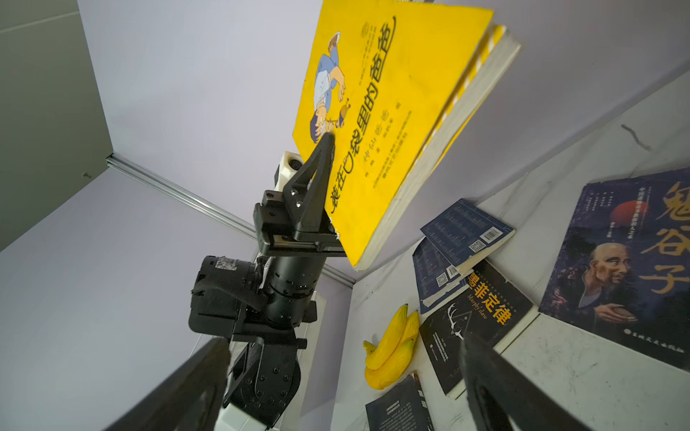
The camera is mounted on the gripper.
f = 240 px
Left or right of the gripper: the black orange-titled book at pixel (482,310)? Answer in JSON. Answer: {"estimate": "right"}
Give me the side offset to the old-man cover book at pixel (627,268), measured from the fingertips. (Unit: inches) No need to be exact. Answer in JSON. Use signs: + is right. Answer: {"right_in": 14}
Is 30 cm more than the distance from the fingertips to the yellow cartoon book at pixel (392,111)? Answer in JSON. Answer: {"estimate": true}
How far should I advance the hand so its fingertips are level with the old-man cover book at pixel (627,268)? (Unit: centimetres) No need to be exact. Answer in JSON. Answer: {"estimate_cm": 17}
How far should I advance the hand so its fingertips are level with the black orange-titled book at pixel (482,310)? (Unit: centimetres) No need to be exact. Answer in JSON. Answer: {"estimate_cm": 25}
